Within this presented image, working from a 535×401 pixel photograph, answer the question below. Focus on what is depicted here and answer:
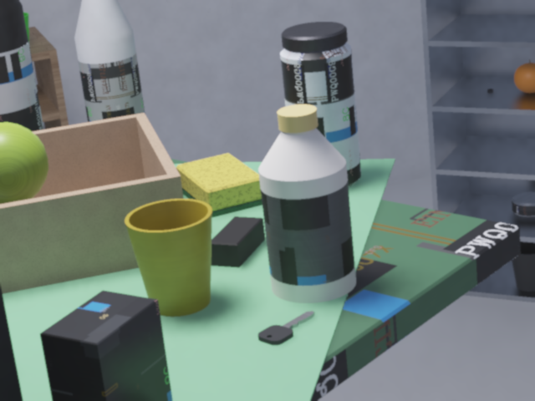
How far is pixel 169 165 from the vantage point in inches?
43.49

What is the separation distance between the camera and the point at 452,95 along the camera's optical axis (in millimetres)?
3036

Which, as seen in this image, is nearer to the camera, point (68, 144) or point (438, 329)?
point (68, 144)

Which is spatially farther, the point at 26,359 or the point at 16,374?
the point at 26,359

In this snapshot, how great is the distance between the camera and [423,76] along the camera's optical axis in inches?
149.45

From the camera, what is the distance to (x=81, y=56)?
4.282 feet

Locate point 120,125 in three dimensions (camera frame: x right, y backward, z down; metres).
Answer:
(-0.142, -1.249, -0.073)

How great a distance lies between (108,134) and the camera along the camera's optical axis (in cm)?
124.9

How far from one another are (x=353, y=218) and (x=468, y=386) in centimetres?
164.9

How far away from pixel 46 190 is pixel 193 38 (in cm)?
230.8

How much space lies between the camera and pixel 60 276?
3.547ft

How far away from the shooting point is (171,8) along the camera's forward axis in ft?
11.39

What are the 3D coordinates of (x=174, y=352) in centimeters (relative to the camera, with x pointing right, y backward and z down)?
(-6.8, -94.3, 11.2)

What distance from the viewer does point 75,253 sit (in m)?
1.08

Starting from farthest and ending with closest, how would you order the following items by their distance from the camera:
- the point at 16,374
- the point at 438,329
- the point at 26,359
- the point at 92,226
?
the point at 438,329, the point at 92,226, the point at 26,359, the point at 16,374

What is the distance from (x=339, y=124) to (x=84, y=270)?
27.6 centimetres

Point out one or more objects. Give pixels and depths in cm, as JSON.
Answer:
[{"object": "block", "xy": [236, 241], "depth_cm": 107.0}, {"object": "bottle", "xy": [307, 212], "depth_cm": 97.0}]

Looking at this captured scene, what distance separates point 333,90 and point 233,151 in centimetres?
249.4
